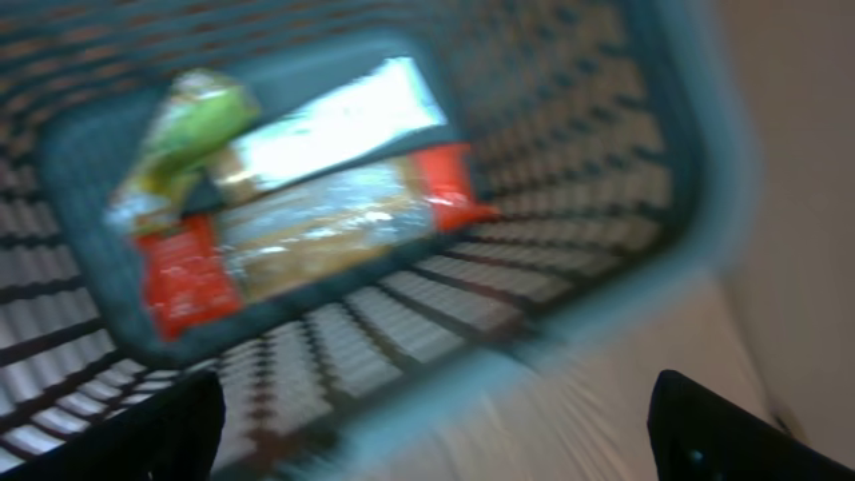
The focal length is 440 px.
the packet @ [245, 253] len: 29.8cm
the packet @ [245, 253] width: 8.4cm
